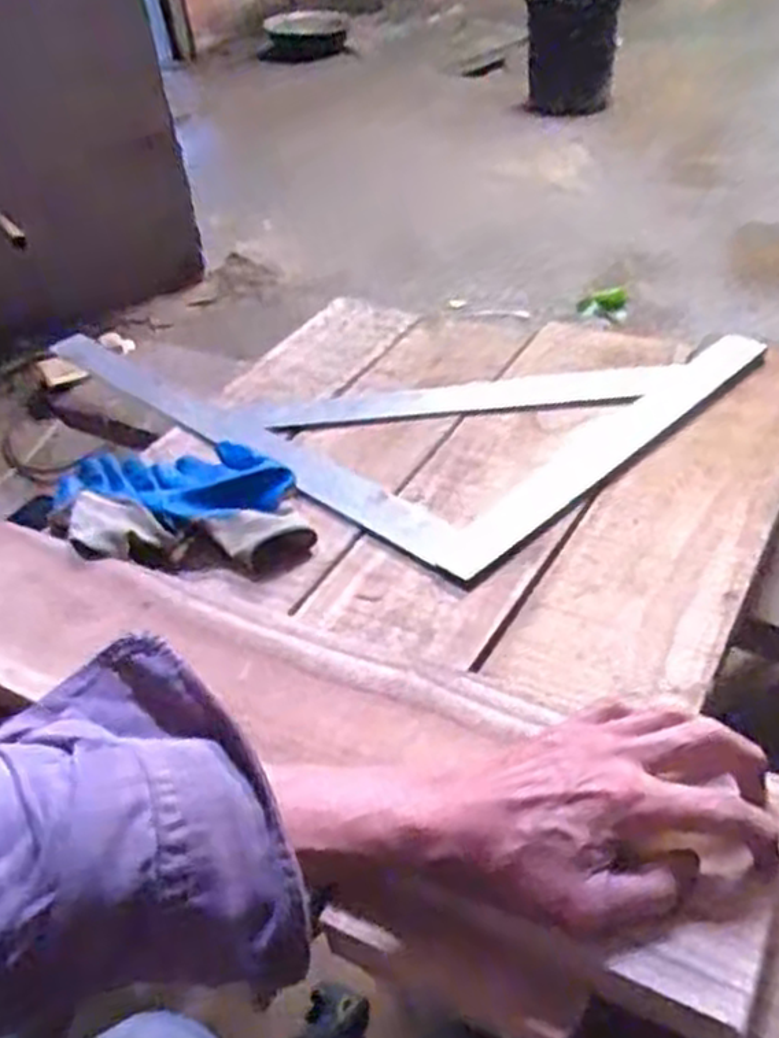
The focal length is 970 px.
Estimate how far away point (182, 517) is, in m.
0.74
